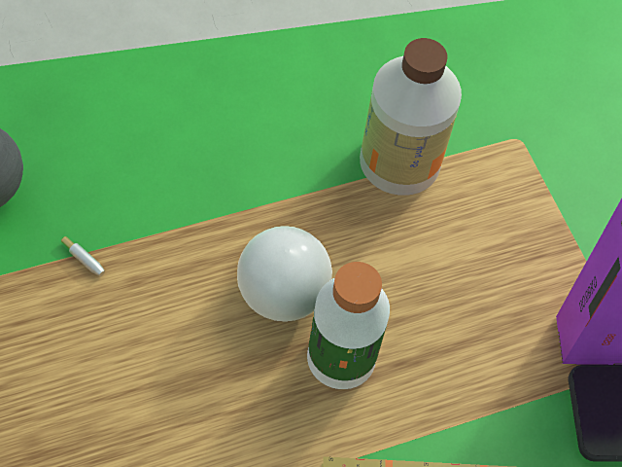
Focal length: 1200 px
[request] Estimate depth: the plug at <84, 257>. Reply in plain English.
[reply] Along the camera's viewing axis, the plug at <84, 257> is 86.3 cm out.
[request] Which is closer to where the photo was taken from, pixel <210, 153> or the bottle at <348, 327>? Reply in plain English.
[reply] The nearer to the camera, of pixel <210, 153> and the bottle at <348, 327>, is the bottle at <348, 327>.
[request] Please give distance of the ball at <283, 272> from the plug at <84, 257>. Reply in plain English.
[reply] The ball at <283, 272> and the plug at <84, 257> sit about 15.6 cm from each other.
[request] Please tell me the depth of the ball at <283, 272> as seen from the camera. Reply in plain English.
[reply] Along the camera's viewing axis, the ball at <283, 272> is 80.6 cm out.
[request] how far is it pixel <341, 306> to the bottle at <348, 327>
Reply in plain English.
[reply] The actual distance between pixel <341, 306> and the bottle at <348, 327> is close to 1.6 cm.
